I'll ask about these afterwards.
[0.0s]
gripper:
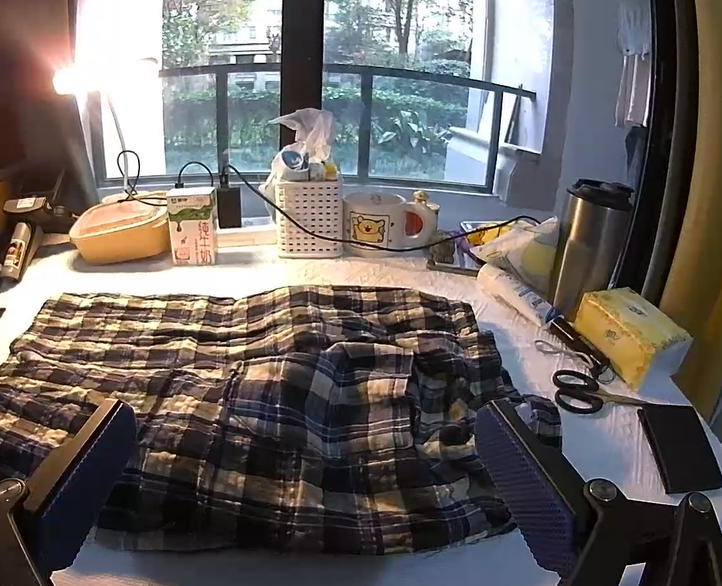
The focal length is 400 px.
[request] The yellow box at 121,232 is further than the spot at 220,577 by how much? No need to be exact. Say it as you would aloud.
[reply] thirty-two centimetres
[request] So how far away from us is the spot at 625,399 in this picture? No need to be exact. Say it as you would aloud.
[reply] thirty-two centimetres
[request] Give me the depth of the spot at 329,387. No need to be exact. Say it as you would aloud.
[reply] twenty-six centimetres
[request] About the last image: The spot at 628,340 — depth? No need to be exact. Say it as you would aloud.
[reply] thirty-four centimetres
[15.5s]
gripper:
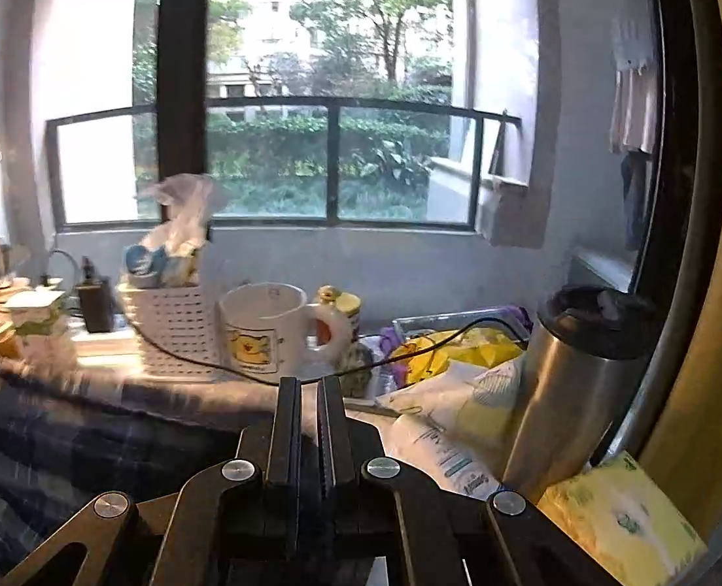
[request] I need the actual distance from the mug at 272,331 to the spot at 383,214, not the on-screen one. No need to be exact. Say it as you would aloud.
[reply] one hundred eighty-four centimetres
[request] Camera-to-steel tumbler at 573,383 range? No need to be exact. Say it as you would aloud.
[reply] twenty-three centimetres
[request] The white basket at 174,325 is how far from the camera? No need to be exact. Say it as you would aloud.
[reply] thirty-eight centimetres
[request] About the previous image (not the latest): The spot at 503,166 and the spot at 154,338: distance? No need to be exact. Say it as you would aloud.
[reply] two hundred twenty centimetres
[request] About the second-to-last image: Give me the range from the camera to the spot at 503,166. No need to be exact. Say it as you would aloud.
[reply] two hundred fourteen centimetres
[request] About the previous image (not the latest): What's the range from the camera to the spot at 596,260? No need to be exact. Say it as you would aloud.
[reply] forty-one centimetres
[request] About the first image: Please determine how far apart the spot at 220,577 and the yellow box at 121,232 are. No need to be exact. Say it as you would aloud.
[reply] forty-eight centimetres
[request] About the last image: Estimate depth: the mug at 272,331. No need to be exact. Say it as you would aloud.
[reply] forty centimetres
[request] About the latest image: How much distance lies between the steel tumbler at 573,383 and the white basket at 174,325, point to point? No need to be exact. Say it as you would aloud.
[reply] thirty-seven centimetres
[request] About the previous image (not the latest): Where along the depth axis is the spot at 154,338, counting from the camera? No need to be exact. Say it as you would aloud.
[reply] thirty-six centimetres
